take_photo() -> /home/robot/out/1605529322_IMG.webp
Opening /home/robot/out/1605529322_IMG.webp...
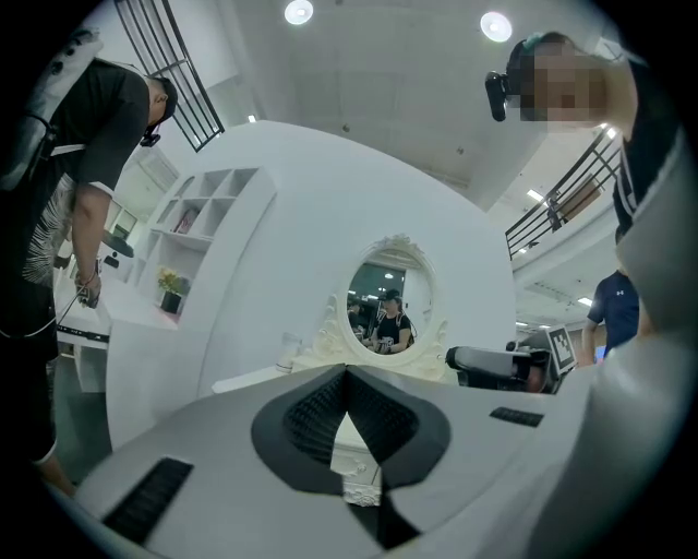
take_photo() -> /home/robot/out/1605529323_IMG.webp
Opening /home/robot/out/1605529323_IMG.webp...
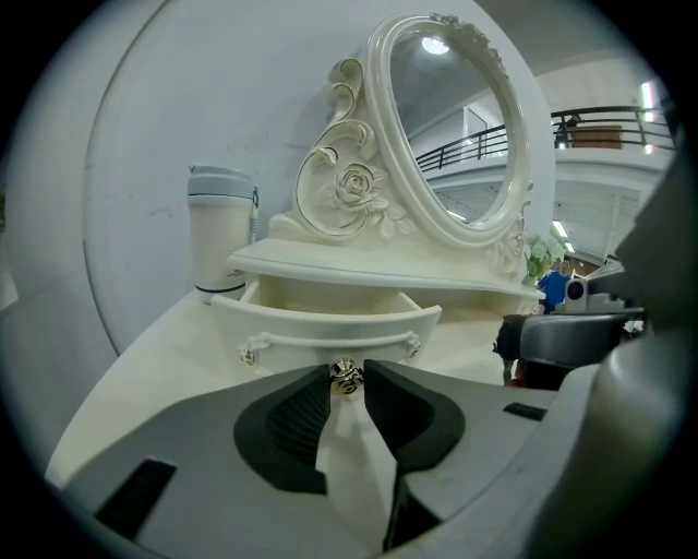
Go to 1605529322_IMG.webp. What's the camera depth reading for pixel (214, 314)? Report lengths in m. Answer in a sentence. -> The scene depth at pixel (214, 314) is 0.841 meters.
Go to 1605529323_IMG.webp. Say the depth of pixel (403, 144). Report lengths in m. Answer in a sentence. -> Pixel (403, 144) appears at a camera distance of 0.215 meters.
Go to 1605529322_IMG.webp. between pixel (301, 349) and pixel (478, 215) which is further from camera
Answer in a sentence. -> Of pixel (301, 349) and pixel (478, 215), the one farther from the camera is pixel (478, 215).
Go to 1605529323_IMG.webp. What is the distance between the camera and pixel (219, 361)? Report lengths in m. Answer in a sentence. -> From the lens, pixel (219, 361) is about 0.127 meters away.
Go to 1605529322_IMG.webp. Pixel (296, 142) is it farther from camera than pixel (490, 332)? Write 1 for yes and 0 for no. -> 1
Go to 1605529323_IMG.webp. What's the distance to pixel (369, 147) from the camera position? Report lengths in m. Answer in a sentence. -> Pixel (369, 147) is at a depth of 0.218 meters.
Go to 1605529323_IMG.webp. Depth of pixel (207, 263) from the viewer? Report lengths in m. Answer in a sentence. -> Seen from the camera, pixel (207, 263) lies at a depth of 0.172 meters.
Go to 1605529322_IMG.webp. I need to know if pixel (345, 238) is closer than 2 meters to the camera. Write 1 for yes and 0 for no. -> 1
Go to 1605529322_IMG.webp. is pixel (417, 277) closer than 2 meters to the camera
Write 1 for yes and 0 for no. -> 1
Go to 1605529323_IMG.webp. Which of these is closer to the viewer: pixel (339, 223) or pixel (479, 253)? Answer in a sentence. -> Looking at pixel (339, 223) and pixel (479, 253), the camera sits closer to pixel (339, 223).
